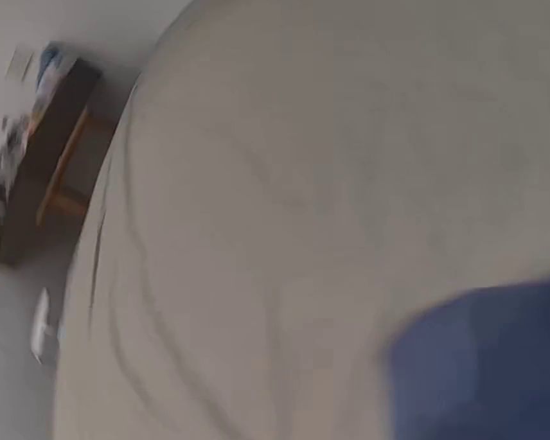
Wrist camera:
[INFO] the spot at (x=146, y=225) depth from viewpoint: 53.1cm.
[INFO] straight-line distance the spot at (x=146, y=225) to the spot at (x=295, y=439): 41.3cm.
[INFO] the spot at (x=295, y=439) range from camera: 19.4cm.
